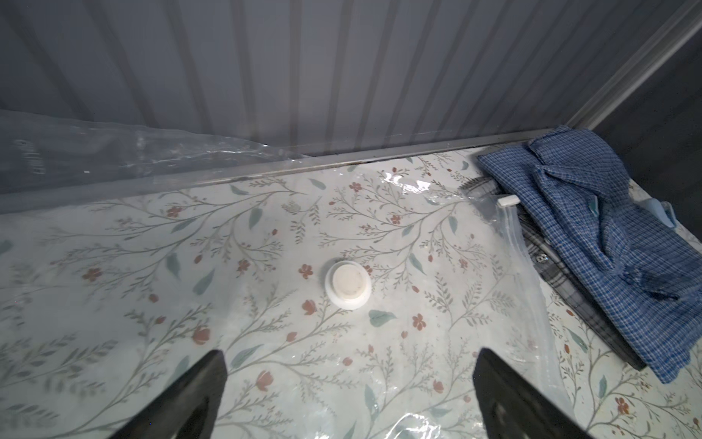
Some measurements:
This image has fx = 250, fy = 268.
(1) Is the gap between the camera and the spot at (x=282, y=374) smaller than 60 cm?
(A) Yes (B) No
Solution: A
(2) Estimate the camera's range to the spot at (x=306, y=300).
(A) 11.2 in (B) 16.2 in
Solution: A
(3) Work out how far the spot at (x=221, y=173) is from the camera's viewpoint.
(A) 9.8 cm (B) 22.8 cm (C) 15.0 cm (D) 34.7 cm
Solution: D
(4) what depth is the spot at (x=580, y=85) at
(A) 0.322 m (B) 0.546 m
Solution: B
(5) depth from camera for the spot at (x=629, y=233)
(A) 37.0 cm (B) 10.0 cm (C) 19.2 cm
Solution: A
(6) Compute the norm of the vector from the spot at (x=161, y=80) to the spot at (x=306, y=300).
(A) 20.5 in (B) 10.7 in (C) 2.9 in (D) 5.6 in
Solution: B
